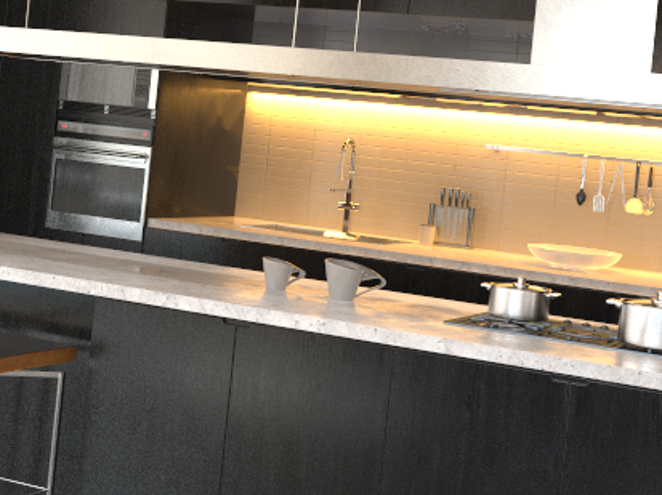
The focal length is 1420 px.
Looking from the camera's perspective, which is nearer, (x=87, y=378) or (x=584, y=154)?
(x=87, y=378)

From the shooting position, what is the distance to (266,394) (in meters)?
4.50

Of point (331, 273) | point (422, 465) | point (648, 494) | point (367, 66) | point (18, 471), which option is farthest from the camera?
point (18, 471)

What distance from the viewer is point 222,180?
8.64 m

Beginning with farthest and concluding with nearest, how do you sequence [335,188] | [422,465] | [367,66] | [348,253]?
[335,188] > [348,253] > [367,66] > [422,465]

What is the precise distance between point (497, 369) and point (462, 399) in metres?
0.14

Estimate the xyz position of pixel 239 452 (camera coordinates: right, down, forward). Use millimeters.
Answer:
(-287, 641, 4548)

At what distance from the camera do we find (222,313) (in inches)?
180

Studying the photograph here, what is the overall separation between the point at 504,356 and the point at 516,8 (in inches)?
126

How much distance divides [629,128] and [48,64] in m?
3.32

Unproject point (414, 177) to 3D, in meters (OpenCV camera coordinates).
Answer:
(0.49, -0.41, 8.32)

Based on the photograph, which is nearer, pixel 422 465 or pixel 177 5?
pixel 422 465

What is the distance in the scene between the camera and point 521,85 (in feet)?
14.2

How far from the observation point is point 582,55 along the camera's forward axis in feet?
14.2

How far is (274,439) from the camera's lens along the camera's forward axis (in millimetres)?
4493

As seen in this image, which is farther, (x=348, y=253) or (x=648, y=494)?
(x=348, y=253)

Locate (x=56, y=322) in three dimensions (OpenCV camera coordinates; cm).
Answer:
(-100, 27, 525)

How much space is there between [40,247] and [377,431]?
1.97 metres

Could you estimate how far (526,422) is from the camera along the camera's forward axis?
13.6 feet

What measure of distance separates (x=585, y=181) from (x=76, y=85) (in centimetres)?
294

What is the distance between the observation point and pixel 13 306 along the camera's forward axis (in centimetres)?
533

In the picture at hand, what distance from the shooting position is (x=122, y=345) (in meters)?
4.73

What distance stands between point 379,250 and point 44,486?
8.46 feet
